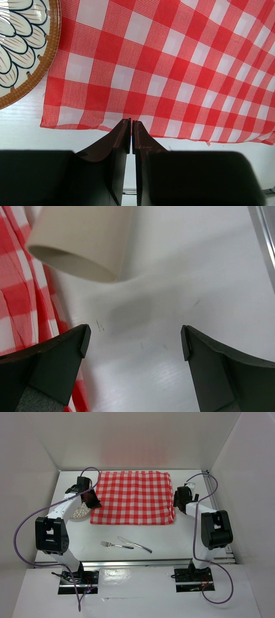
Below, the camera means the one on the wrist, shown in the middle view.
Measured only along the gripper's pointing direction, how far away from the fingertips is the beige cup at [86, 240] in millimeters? 31 mm
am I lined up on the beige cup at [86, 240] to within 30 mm no
